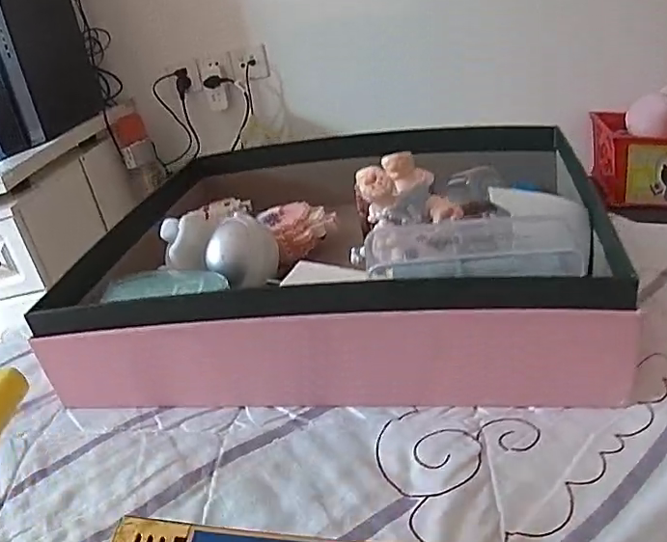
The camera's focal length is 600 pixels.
<question>Figure out whether pixel (x=176, y=189) or pixel (x=491, y=12) is nearer the camera.</question>
<answer>pixel (x=176, y=189)</answer>
<question>Need to know the nearer one: pixel (x=12, y=450) or pixel (x=1, y=104).</question>
<answer>pixel (x=12, y=450)</answer>
<question>Give me the range from the camera to pixel (x=66, y=162).</question>
<answer>1.20 m</answer>
<question>How far is pixel (x=657, y=65) from me, looking through this camera?</question>
<answer>1.21 m</answer>
<question>what depth is pixel (x=102, y=205) at</question>
<answer>1.31 m</answer>
